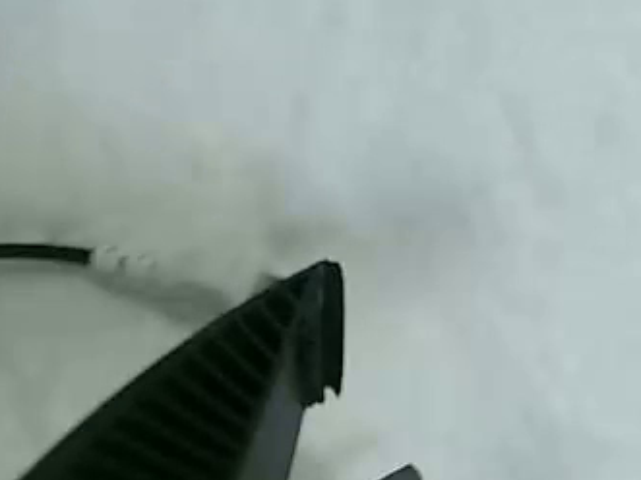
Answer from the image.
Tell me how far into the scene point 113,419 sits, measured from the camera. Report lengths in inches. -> ~4.0 in
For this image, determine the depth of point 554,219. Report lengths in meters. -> ~0.187 m
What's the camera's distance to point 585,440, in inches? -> ~7.5 in
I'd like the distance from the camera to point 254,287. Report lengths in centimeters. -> ~19.7 cm
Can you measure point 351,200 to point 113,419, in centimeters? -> ~10.1 cm
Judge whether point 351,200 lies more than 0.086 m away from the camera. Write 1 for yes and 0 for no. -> 1
